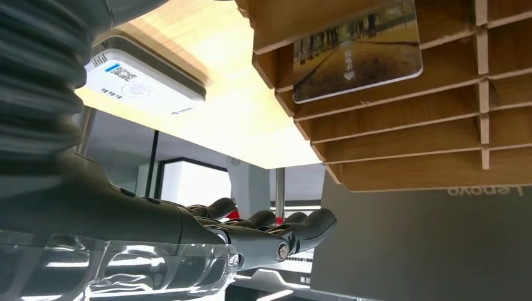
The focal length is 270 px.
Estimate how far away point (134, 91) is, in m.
0.318
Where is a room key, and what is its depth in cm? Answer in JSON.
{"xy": [357, 54], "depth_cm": 12.0}
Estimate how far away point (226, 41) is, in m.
0.275
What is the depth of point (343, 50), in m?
0.125
